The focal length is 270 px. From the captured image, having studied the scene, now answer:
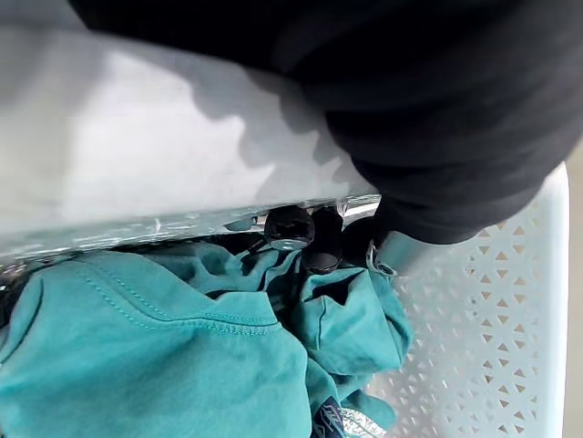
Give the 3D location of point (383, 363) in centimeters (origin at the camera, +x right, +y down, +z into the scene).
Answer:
(5.2, 8.2, 16.6)

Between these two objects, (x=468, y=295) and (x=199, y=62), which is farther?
(x=468, y=295)

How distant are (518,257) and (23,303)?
22.0 cm

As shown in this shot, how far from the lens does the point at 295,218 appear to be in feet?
0.33

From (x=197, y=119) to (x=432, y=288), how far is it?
0.19 metres

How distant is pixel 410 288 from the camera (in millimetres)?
201

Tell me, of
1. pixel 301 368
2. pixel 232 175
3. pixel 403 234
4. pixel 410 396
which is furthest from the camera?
pixel 410 396

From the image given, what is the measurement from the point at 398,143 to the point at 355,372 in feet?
0.52

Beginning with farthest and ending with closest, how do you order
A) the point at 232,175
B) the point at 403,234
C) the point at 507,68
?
the point at 403,234
the point at 232,175
the point at 507,68

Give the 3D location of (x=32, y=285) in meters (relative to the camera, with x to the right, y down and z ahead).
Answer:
(-0.096, 0.021, 0.098)

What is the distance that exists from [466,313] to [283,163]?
171mm

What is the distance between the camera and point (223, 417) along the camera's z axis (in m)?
0.11

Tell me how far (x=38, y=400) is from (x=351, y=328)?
140mm

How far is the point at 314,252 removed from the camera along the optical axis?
12.2 centimetres

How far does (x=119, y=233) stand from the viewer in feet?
0.25

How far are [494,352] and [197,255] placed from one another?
18.4cm

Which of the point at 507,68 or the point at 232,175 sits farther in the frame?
the point at 232,175

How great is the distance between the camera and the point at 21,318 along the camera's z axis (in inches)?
3.73

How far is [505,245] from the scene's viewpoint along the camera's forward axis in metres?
0.15

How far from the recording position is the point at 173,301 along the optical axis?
0.12 m

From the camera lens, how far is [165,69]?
0.151ft

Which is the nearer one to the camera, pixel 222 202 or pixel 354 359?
pixel 222 202

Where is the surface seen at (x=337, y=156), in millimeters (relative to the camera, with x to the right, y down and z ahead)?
(10, -19, 74)
